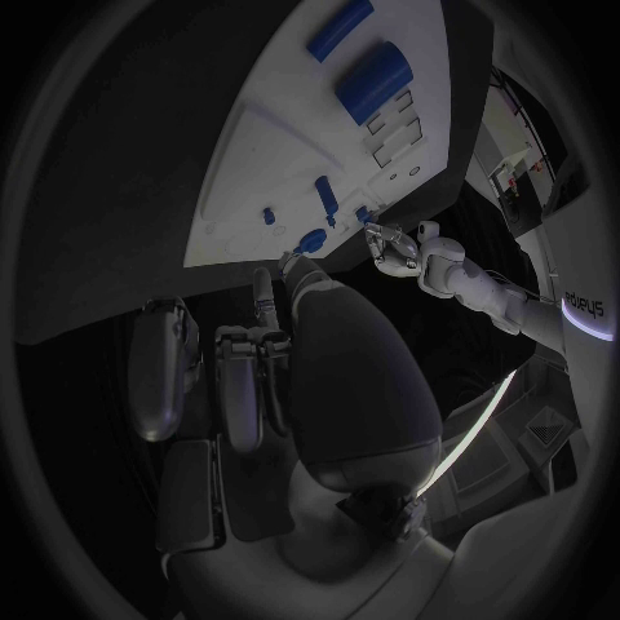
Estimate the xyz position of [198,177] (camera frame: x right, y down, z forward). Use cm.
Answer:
(-11.1, -10.9, 14.0)

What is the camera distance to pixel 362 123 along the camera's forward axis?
0.11 meters

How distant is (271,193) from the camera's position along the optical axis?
18.0 centimetres

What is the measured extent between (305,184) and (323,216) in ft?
0.39

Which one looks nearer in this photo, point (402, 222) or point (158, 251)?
point (158, 251)

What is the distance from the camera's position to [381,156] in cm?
17.6

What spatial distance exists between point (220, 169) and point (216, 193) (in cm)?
2.3

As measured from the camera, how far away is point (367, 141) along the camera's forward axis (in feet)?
0.54

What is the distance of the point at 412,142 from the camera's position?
0.526 ft

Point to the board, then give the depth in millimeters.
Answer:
(247,194), 166 millimeters

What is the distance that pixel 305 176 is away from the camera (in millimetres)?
178

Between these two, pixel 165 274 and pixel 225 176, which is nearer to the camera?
pixel 225 176

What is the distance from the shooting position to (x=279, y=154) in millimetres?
140

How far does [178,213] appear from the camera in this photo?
0.531 ft

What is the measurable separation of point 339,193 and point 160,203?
0.25 meters

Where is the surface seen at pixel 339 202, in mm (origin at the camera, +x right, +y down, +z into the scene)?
(58, -147, 275)

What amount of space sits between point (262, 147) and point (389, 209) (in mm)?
370

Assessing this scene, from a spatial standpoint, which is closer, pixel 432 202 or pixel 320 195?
pixel 320 195
